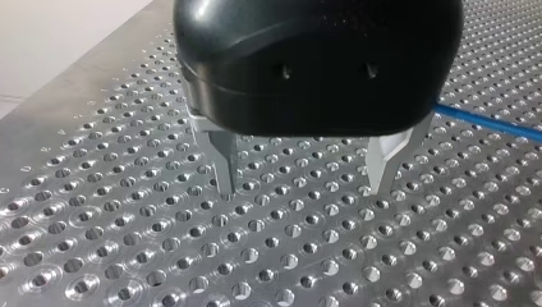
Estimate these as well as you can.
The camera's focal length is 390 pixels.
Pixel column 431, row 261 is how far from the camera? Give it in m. 0.198 m
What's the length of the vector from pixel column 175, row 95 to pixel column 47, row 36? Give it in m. 1.275 m
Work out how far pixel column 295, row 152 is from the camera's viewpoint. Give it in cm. 26.2 cm
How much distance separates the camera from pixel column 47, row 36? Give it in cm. 131.5 cm
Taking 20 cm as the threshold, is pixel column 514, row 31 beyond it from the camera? Yes
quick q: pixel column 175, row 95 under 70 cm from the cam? Yes
